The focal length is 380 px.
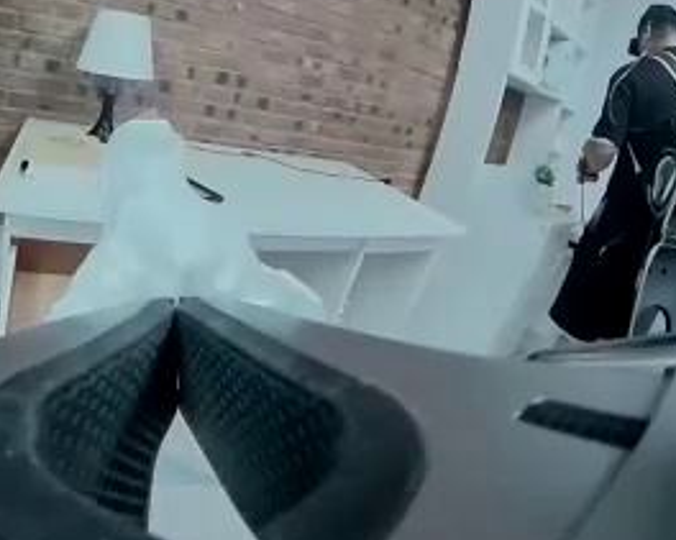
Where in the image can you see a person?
(633, 172)

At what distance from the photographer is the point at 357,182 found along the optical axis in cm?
136.5

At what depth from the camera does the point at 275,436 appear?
8.9cm

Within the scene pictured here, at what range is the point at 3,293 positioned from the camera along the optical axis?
1.693 ft

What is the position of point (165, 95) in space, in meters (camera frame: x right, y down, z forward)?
(-0.509, -0.522, 1.029)

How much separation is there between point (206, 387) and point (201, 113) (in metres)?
1.23

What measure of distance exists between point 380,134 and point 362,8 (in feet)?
1.81

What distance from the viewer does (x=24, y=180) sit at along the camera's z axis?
0.52 m

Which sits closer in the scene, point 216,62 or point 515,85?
point 216,62

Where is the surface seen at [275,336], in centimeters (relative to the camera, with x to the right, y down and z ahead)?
(-1.4, 1.5, 9.3)

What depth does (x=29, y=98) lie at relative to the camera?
76.7 cm

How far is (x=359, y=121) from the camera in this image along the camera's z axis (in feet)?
5.25

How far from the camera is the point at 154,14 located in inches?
33.98

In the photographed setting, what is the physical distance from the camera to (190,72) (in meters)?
1.04

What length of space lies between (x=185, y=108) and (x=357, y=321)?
3.121 feet

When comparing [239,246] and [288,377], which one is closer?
[288,377]

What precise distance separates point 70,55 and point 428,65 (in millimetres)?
1543

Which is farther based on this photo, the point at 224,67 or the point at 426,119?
the point at 426,119
